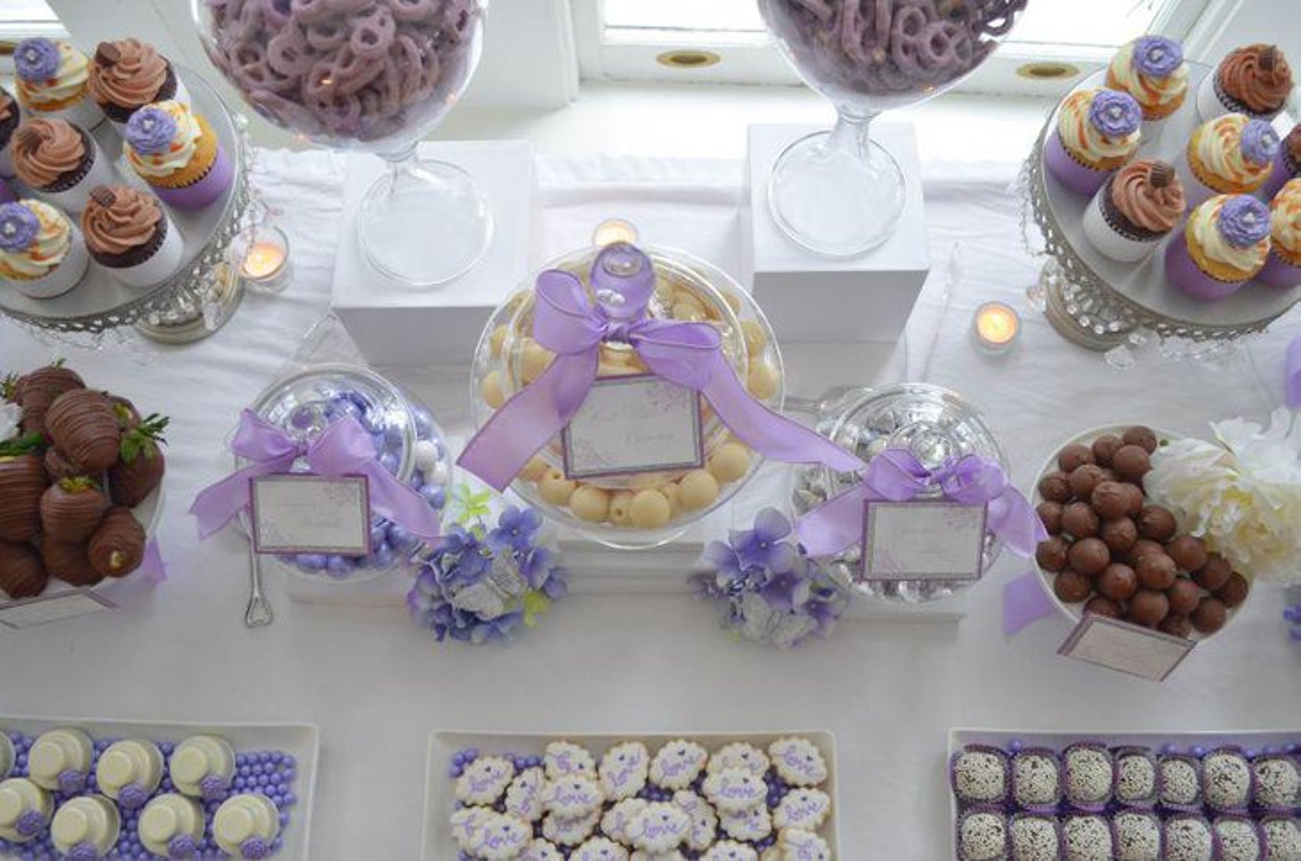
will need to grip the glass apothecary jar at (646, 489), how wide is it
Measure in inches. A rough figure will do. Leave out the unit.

8

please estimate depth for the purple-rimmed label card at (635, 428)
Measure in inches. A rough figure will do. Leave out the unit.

41

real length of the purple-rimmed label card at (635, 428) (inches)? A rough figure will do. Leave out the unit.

4

